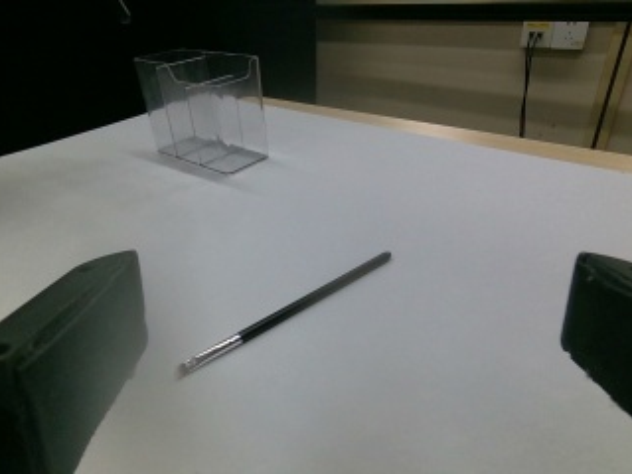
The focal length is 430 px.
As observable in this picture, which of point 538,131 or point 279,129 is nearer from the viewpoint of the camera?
point 279,129

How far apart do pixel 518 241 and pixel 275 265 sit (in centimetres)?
16.5

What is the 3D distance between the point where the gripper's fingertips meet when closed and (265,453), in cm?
10.6

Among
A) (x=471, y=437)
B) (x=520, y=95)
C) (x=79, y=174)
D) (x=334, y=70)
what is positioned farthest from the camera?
(x=334, y=70)

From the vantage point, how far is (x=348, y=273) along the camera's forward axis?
0.879 feet

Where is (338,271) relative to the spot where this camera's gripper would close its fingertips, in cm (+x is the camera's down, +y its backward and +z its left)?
(1.4, -16.4, -0.6)

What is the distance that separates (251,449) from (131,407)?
0.064 metres

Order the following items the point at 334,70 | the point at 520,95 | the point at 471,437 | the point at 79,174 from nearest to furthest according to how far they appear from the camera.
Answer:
the point at 471,437, the point at 79,174, the point at 520,95, the point at 334,70

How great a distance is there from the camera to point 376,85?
1.666 metres

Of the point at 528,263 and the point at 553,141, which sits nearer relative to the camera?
the point at 528,263

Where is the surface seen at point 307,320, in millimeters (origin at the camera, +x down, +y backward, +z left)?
(47, -239, 5)

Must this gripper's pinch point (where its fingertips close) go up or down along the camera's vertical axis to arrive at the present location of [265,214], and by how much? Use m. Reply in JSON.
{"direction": "up", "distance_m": 0.027}

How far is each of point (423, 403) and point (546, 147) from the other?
15.75 inches

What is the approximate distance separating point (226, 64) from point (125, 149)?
16.6cm

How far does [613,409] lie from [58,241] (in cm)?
36.4

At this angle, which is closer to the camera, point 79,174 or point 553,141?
point 79,174

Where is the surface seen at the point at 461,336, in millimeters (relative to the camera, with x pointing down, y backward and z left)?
(52, -222, -75)

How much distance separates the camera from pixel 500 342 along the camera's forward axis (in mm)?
217

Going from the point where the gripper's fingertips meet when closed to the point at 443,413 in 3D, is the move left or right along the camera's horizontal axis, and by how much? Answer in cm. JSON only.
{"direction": "right", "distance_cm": 4.7}

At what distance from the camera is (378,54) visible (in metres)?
1.604

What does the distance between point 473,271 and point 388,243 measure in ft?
0.196

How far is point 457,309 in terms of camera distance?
0.787ft

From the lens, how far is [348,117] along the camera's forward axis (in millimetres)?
613

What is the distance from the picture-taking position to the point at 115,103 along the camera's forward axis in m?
0.940

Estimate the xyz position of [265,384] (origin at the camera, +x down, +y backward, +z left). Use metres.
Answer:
(0.070, -0.205, 0.024)

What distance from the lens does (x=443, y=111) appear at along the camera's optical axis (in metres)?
1.558

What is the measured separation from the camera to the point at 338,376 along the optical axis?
8.10 inches
